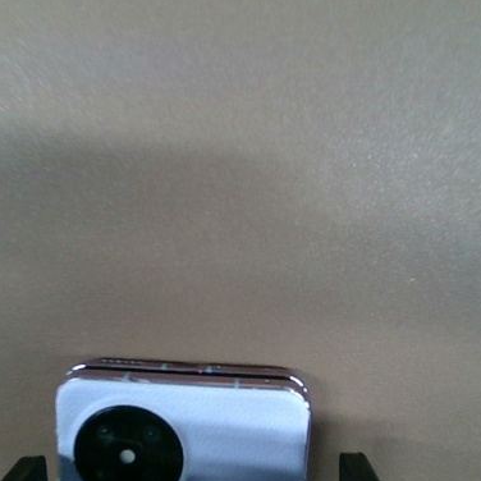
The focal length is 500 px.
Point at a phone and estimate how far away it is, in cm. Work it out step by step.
Position in the image: (182, 454)
Edge pixels: (60, 473), (305, 473)
Size in pixels = 305 - 60 = 245 px
True size ≈ 7.2 cm
Depth = focal length · true size / size in pixels = 500 · 7.2 / 245 = 14.7 cm
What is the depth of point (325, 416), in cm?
15.3
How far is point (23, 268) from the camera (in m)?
0.147
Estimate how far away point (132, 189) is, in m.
0.141
